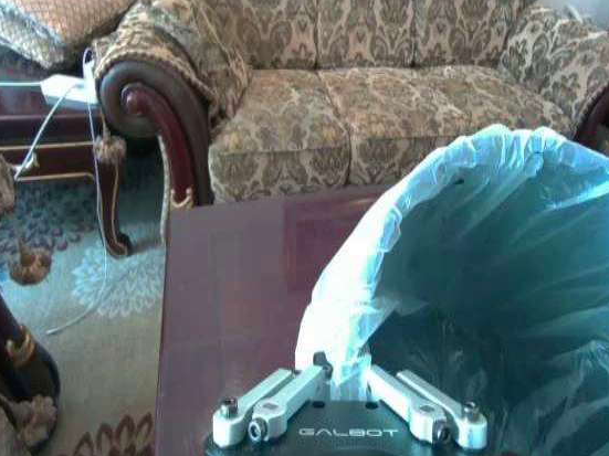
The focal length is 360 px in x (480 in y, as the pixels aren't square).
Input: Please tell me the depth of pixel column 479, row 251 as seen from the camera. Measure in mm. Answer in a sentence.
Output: Measured from the camera, pixel column 479, row 251 is 250 millimeters away.
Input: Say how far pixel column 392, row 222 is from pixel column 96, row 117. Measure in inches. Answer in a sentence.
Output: From pixel column 392, row 222 to pixel column 96, row 117 it is 52.0 inches.
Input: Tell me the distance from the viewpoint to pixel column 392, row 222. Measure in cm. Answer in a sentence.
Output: The range from the camera to pixel column 392, row 222 is 17.1 centimeters.
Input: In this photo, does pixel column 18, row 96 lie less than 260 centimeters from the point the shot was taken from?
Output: Yes.
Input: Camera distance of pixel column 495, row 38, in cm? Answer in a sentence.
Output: Measured from the camera, pixel column 495, row 38 is 193.5 centimeters away.
